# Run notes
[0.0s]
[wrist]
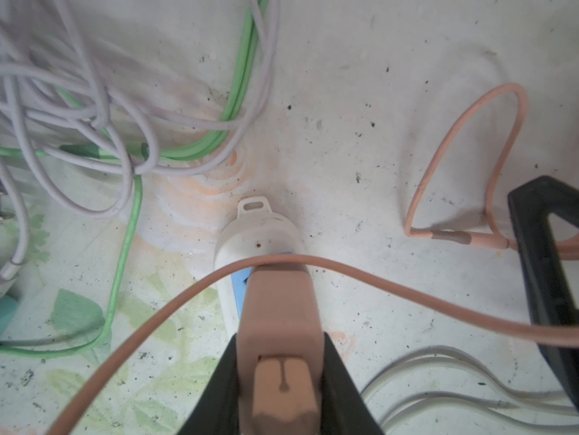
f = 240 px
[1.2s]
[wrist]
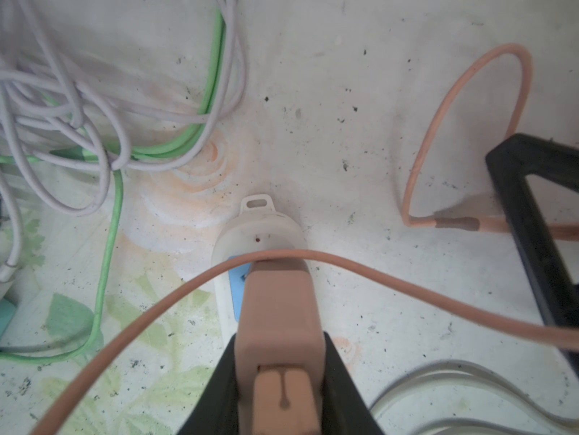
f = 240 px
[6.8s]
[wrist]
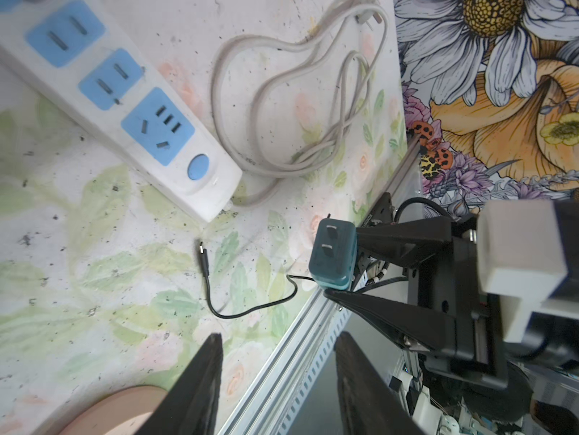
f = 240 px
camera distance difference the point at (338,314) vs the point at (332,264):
25.5 cm
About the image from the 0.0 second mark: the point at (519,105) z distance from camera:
16.1 cm
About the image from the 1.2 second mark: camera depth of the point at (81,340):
15.2 cm
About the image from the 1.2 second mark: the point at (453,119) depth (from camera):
14.6 cm
